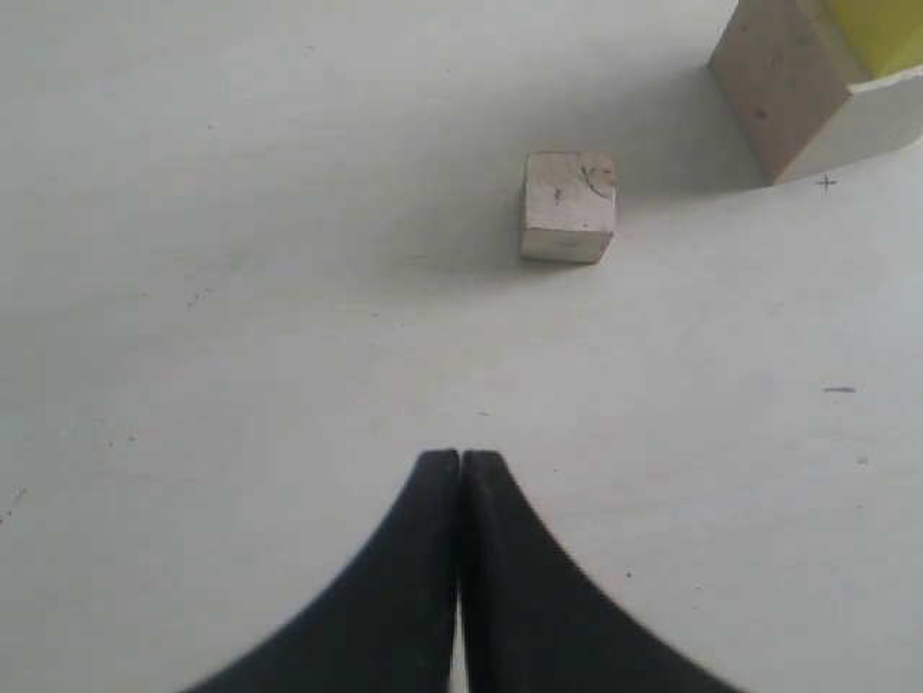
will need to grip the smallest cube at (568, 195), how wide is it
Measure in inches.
1.6
